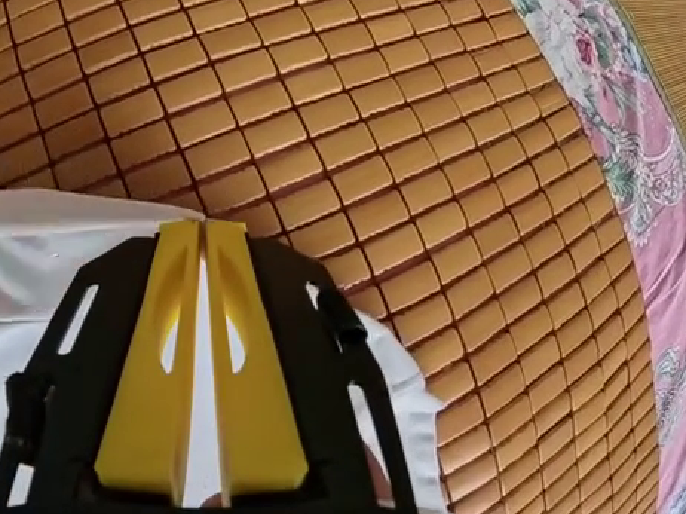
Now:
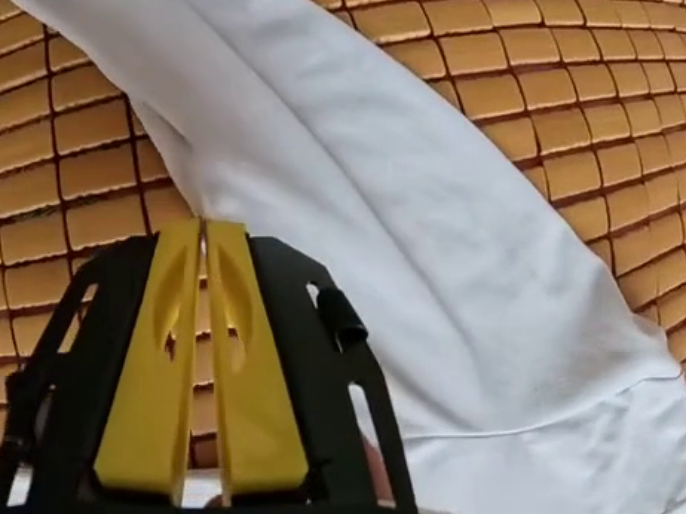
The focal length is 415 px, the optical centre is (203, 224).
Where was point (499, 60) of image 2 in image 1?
[67, 39]
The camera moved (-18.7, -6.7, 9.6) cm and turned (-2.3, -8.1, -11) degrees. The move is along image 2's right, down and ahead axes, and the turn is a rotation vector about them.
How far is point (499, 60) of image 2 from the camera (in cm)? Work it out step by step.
Match in image 1: (67, 39)
Lens distortion: too large to triangulate
Depth ≈ 17.7 cm
